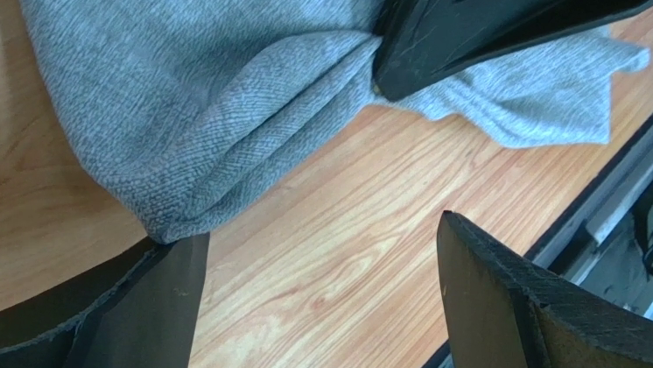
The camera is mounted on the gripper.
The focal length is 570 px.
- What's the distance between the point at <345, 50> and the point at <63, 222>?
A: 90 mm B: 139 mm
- A
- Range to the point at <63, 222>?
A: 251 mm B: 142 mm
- B
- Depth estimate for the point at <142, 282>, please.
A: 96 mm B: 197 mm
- A
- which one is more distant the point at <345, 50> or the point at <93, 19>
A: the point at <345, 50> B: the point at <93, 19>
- A
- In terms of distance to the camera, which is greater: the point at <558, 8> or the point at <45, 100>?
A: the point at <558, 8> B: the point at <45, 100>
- A
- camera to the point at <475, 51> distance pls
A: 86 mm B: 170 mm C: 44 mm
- B
